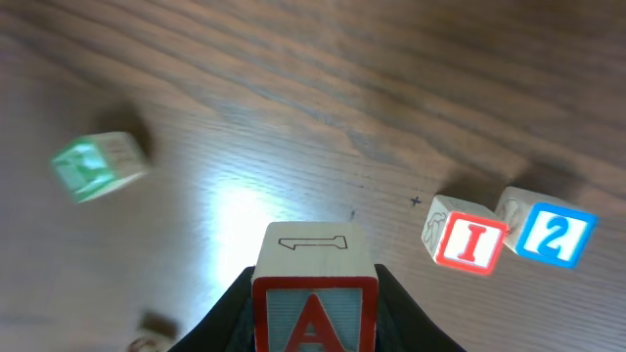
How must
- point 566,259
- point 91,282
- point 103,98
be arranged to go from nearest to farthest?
1. point 566,259
2. point 103,98
3. point 91,282

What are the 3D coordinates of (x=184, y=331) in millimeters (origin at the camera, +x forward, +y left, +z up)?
(230, 92, -115)

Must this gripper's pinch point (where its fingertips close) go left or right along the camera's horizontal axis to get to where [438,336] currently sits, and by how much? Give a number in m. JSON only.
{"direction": "right", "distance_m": 0.024}

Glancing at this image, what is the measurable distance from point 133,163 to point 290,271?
0.16m

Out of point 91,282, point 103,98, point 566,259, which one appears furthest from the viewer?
point 91,282

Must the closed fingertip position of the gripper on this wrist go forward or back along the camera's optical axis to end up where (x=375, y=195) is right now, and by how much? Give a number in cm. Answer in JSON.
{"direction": "forward", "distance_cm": 9.9}

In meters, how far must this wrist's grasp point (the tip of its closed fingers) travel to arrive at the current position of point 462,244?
0.10

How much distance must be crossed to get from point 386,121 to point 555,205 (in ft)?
0.30

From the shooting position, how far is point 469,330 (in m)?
0.21

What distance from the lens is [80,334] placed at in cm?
24.1

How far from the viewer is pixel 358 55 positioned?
0.580 ft

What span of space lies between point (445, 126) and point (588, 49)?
0.262ft

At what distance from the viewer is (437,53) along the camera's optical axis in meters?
0.17

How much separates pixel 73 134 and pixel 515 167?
0.899 ft

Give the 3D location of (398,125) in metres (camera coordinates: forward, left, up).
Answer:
(0.183, -0.051, 0.028)

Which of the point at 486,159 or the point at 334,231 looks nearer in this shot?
the point at 334,231

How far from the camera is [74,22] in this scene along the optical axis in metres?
0.19

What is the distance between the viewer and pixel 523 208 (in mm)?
160

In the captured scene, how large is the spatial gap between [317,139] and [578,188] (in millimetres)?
152

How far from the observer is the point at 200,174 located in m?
0.20

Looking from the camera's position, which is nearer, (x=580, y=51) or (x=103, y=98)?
(x=580, y=51)

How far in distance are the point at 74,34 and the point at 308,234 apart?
0.20m

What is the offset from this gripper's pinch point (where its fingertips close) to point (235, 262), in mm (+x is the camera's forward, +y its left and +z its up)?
(118, 50, -24)

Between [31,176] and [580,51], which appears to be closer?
[580,51]

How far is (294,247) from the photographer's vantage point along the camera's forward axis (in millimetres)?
87

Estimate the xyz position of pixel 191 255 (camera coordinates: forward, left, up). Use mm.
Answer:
(216, 81, -55)

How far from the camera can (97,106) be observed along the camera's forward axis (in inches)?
7.83
